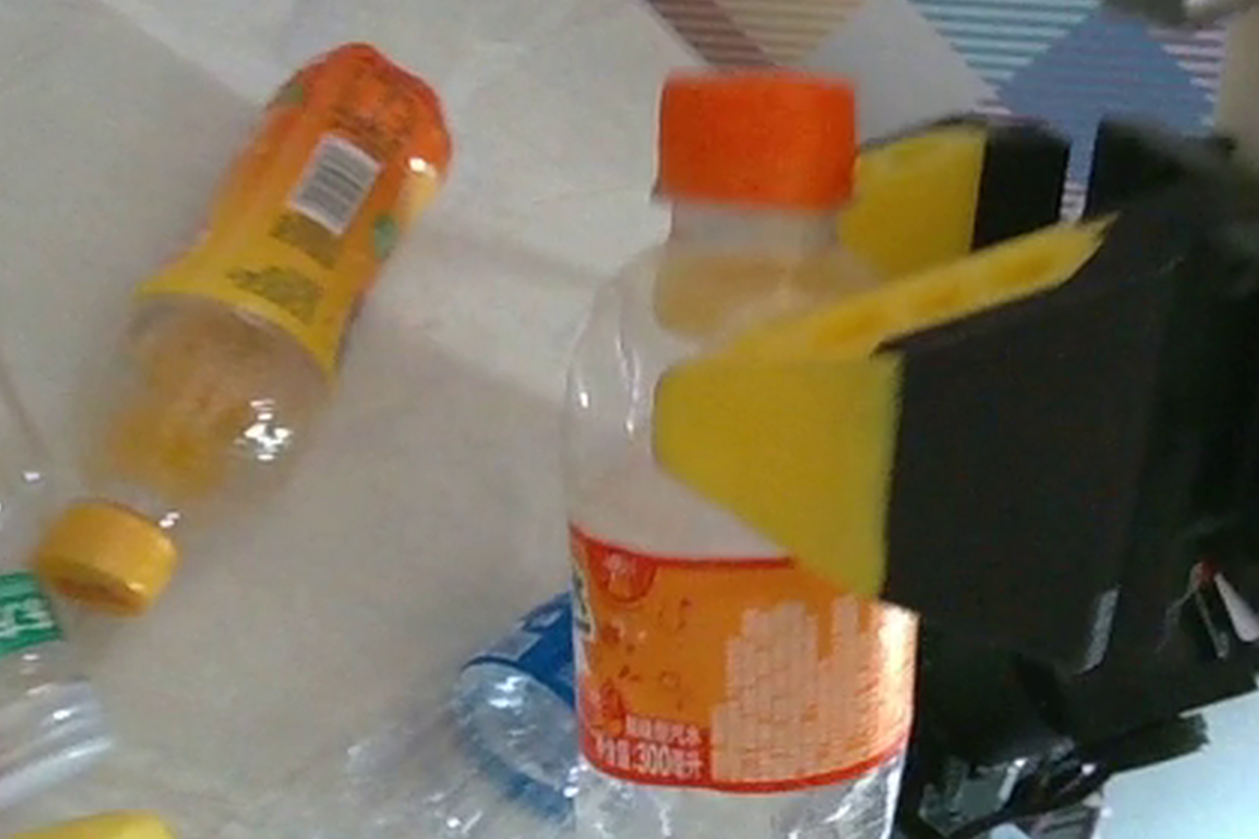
**Does a 80 millimetres opening suffice to grasp the orange juice bottle at (232, 343) across its width?**
yes

**Does a 40 millimetres opening suffice to grasp the cap at (753, 139) across its width?**
yes

**From the image, estimate how long the cap at (753, 139) really is. Measure in millimeters. No need to be exact. Spell it out.**
twenty-nine millimetres

